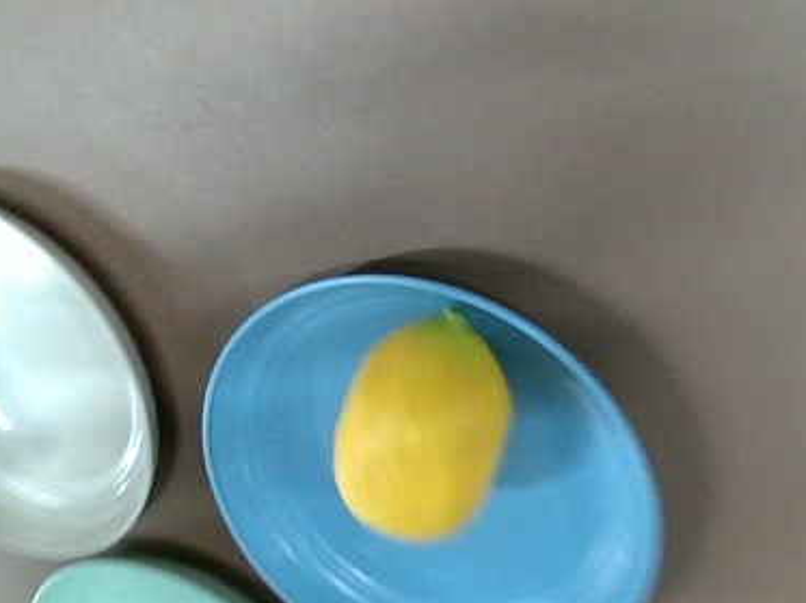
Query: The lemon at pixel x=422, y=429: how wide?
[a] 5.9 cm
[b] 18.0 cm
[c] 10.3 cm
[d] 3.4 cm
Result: a
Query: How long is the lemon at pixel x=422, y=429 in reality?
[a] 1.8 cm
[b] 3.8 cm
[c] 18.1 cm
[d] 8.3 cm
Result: d
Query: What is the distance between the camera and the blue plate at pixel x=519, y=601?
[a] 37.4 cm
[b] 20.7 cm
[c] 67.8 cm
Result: a
